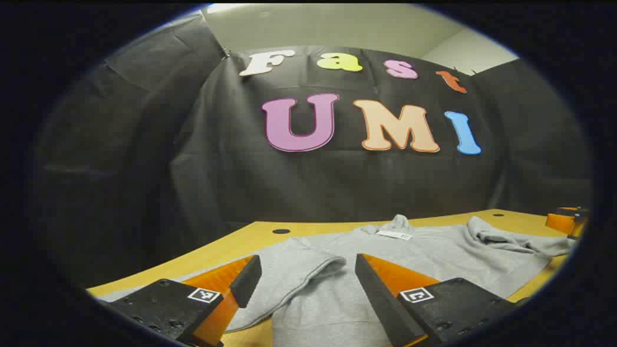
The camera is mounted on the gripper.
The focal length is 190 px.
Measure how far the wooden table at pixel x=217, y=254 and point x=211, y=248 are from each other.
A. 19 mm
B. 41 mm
B
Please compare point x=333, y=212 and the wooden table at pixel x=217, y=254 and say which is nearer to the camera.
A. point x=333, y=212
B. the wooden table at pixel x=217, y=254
B
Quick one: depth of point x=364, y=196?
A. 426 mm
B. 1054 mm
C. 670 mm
C
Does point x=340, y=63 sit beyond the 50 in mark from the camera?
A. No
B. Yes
A
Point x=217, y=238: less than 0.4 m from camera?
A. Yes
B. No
B
